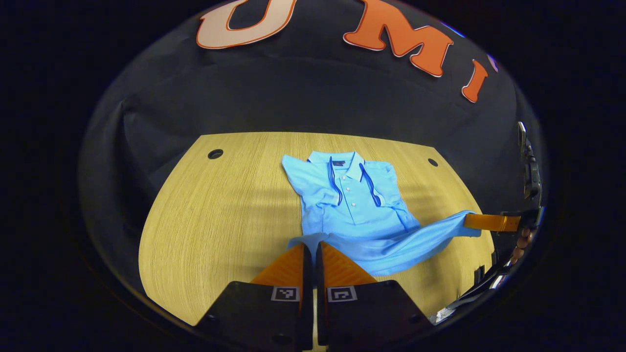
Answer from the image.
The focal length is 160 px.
(1) Range to point <339, 129>? Reply in plain English.
Solution: The photo places point <339, 129> at a depth of 550 millimeters.
(2) Distance from point <434, 197> to point <283, 275>? Reply in plain English.
Solution: A straight line from point <283, 275> to point <434, 197> would be 530 millimeters long.
(3) Please report the distance between the lens and point <267, 114>. Reply in plain English.
Solution: Point <267, 114> sits 465 millimeters from the camera.
(4) Camera-to-point <259, 97> range? Reply in plain English.
Solution: The scene depth at point <259, 97> is 399 millimeters.
(5) When you look at this photo, can you tell me which of the two, point <283, 275> or point <419, 110>, is positioned farther away from the camera that took it? Reply in plain English.
Solution: Of point <283, 275> and point <419, 110>, the more distant from the viewpoint is point <419, 110>.
(6) Need depth of point <434, 197> from the camera. Reply in plain English.
Solution: Point <434, 197> sits 403 millimeters from the camera.
